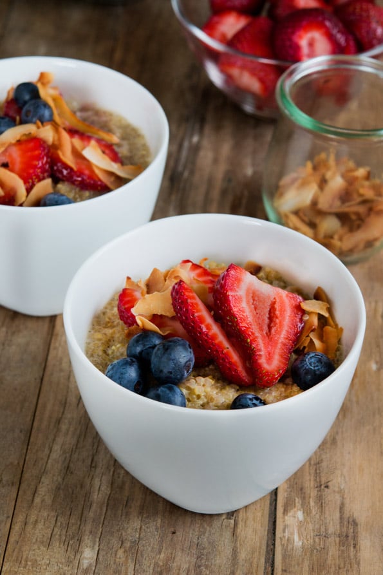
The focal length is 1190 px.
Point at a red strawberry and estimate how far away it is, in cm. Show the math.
Pixel: (259, 321)
Edge pixels: (230, 264), (285, 370)
Apparent span = sqrt((285 - 230)^2 + (370 - 264)^2) = 119 px
Actual span: about 4.7 cm
Distance = focal length * actual span / apparent span = 1190 * 4.7 / 119 = 47.0 cm
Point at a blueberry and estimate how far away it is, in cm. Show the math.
Pixel: (172, 360)
Edge pixels: (159, 383), (185, 339)
Apparent span = sqrt((185 - 159)^2 + (383 - 339)^2) = 51 px
Actual span: about 1.9 cm
Distance = focal length * actual span / apparent span = 1190 * 1.9 / 51 = 44.3 cm
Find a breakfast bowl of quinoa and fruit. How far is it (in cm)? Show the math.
Pixel: (213, 353)
Edge pixels: (159, 492), (264, 221)
Apparent span = sqrt((264 - 159)^2 + (492 - 221)^2) = 291 px
Actual span: about 11.4 cm
Distance = focal length * actual span / apparent span = 1190 * 11.4 / 291 = 46.6 cm
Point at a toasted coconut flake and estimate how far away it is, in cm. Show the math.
Pixel: (76, 122)
Edge pixels: (51, 99), (117, 143)
Apparent span = sqrt((117 - 51)^2 + (143 - 99)^2) = 79 px
Actual span: about 4.0 cm
Distance = focal length * actual span / apparent span = 1190 * 4.0 / 79 = 60.3 cm
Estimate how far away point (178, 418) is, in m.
0.424
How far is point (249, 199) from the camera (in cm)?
65.4
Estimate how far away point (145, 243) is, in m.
0.511
